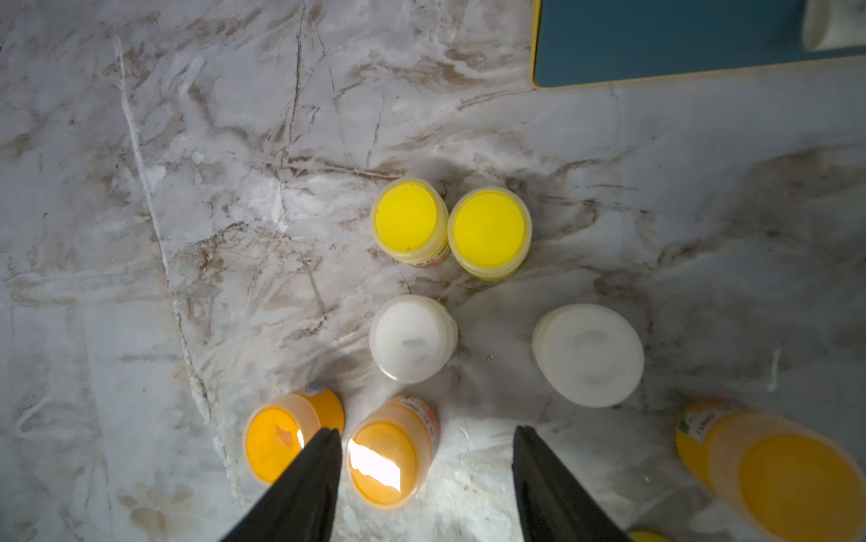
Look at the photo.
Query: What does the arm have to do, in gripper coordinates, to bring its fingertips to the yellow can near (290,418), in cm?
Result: 6.0 centimetres left, 2.5 centimetres down, 2.8 centimetres forward
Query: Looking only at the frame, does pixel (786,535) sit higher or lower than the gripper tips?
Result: lower
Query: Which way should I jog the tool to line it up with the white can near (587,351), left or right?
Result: right
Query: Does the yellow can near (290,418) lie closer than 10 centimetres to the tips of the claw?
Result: yes
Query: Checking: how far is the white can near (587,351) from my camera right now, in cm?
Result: ~10.7 centimetres
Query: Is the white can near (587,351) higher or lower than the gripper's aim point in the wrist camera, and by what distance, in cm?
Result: 1.6 centimetres up
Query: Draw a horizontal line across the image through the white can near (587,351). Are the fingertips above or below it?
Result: below
